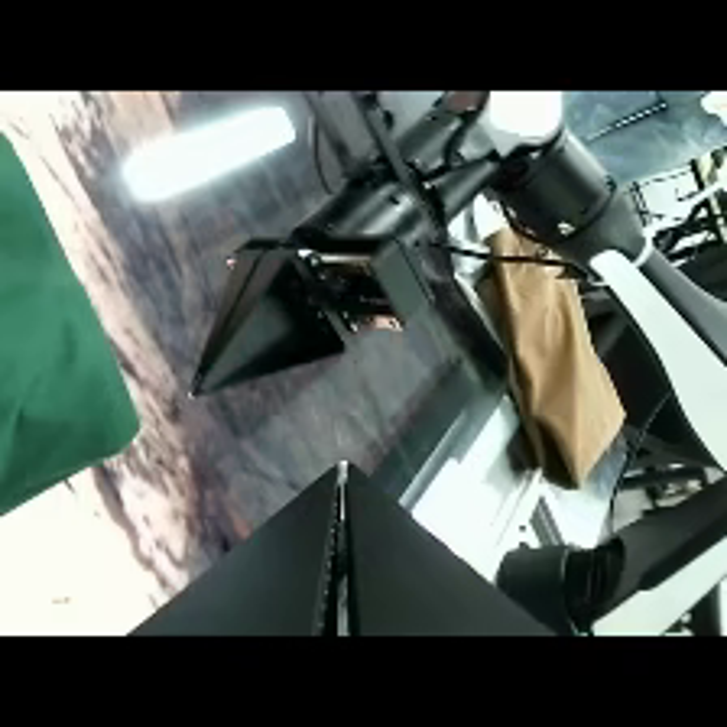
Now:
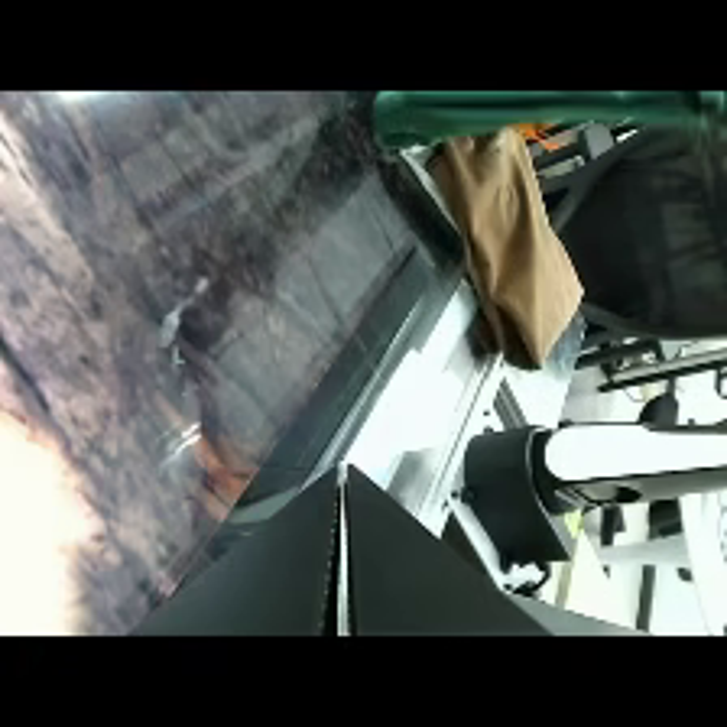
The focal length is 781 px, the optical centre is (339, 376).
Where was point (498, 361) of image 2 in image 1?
[536, 478]
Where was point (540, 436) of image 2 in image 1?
[575, 555]
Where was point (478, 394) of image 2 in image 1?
[516, 508]
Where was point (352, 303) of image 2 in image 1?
[396, 409]
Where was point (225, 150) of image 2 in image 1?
hidden
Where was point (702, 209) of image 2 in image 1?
out of view
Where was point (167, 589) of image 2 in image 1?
hidden
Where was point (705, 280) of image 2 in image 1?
out of view
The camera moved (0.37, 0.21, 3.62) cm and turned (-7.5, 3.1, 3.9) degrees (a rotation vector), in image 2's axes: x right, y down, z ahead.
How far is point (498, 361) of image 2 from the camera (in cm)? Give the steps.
Same point in image 1: (536, 478)
Lens distortion: small
Without the rotation = (536, 478) rotated by (7.5, -3.1, -3.9) degrees = (493, 363)
Parallax in x = 493 - 498 = -5 px, too small to triangulate
Depth by eye: about 90.9 cm
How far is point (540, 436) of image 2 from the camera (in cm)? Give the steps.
Same point in image 1: (575, 555)
Lens distortion: small
Without the rotation = (575, 555) rotated by (7.5, -3.1, -3.9) degrees = (533, 434)
Parallax in x = 533 - 540 = -7 px, too small to triangulate
Depth by eye: about 75.0 cm
